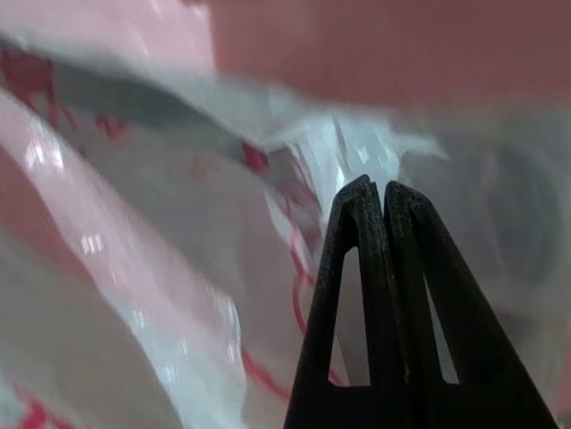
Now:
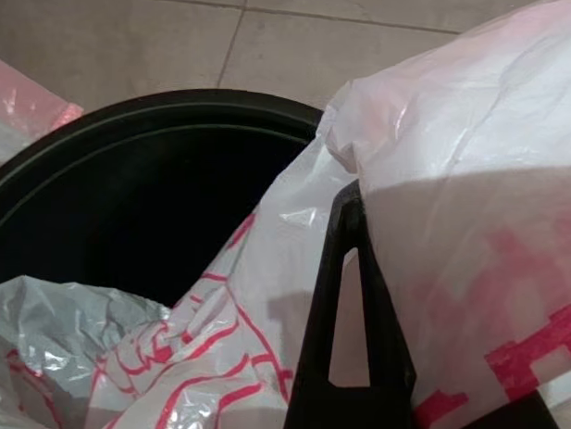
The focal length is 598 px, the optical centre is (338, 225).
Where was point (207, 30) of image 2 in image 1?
out of view
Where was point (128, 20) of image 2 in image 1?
out of view
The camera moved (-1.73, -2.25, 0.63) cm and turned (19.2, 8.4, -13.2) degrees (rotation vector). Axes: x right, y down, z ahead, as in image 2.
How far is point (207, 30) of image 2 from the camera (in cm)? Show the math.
In image 1: out of view, so can't triangulate
Depth ~ 58.0 cm
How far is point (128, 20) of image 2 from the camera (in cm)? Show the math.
In image 1: out of view, so can't triangulate
Depth ~ 59.1 cm
